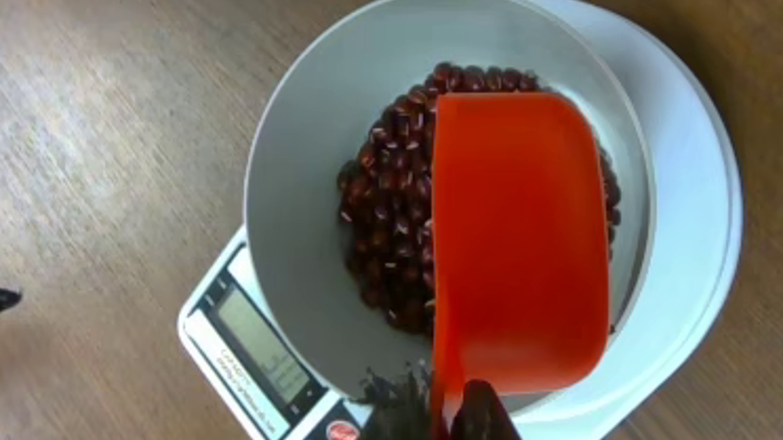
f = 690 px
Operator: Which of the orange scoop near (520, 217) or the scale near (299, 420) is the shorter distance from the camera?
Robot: The orange scoop
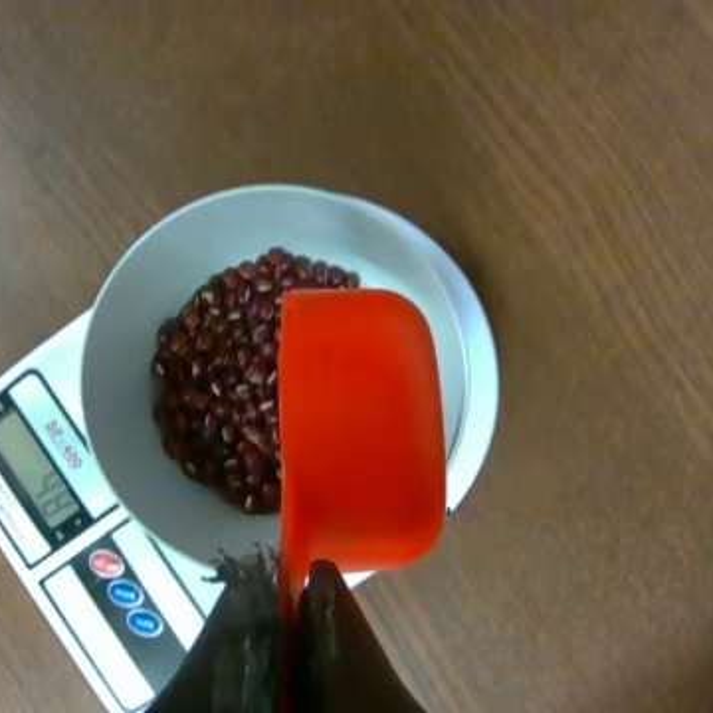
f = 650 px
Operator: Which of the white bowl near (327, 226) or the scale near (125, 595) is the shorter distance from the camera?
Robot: The white bowl
